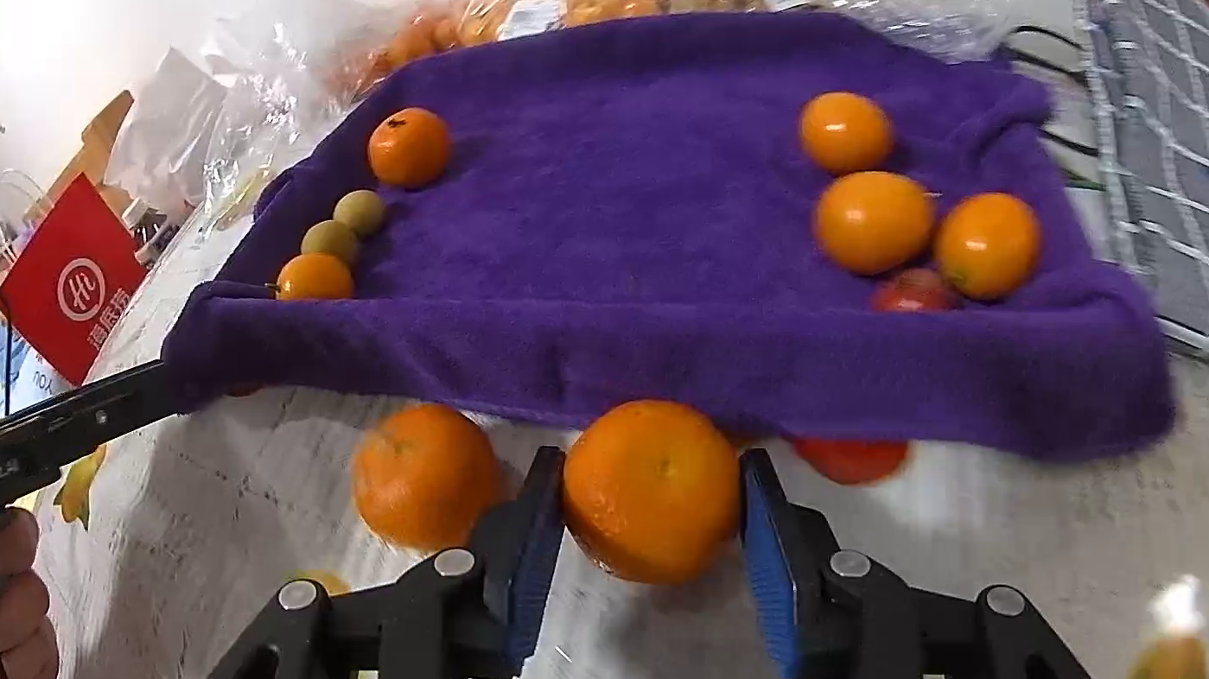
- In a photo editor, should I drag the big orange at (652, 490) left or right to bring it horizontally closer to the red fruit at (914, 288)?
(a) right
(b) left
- a
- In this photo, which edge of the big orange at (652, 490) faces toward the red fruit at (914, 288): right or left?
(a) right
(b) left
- a
